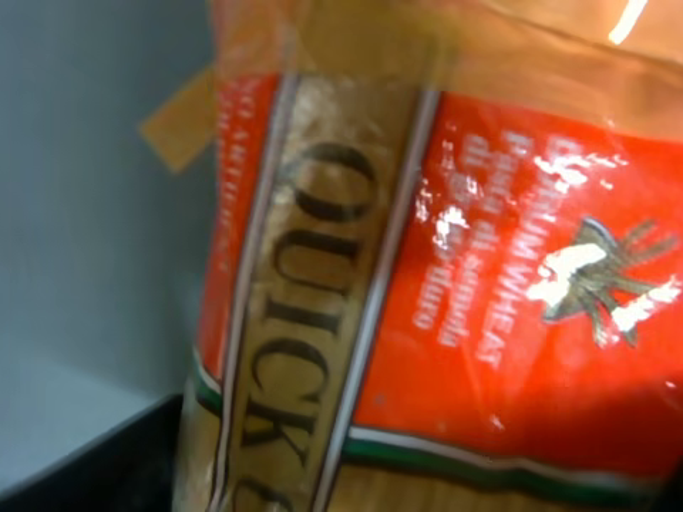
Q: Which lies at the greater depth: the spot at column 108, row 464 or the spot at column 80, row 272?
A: The spot at column 80, row 272
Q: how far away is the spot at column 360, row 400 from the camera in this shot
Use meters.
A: 0.061 m
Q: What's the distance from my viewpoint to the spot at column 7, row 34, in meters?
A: 0.089 m
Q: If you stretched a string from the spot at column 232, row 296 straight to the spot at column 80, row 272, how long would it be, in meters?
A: 0.055 m
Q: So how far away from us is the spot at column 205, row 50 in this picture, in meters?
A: 0.086 m
